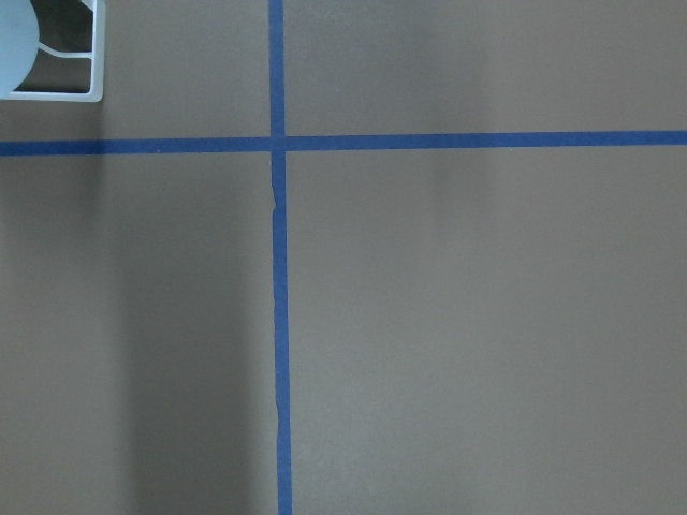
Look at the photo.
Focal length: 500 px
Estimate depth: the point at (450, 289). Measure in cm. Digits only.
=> 34.5
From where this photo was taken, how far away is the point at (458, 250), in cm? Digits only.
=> 34.4
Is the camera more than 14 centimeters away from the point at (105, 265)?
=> Yes
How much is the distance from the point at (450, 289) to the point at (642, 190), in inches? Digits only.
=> 5.9
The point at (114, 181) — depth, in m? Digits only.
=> 0.338
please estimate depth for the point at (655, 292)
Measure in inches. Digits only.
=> 13.7
